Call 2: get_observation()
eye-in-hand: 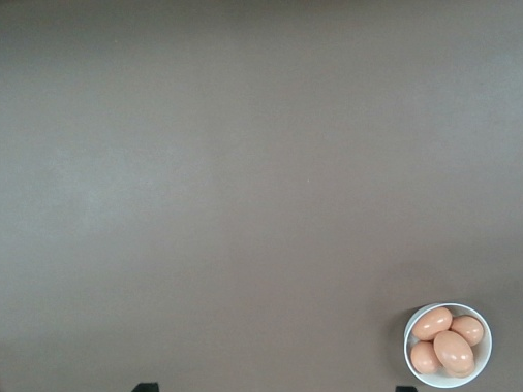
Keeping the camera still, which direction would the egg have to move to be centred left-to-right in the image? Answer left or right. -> Left
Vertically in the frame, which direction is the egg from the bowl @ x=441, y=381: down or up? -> Up
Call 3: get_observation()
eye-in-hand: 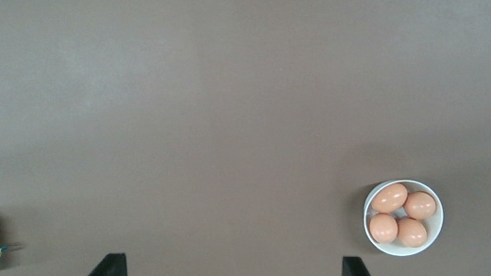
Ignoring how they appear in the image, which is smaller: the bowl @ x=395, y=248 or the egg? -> The egg
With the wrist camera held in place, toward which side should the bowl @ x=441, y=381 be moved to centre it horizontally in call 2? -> Left
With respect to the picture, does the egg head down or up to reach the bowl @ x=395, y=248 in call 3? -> Down
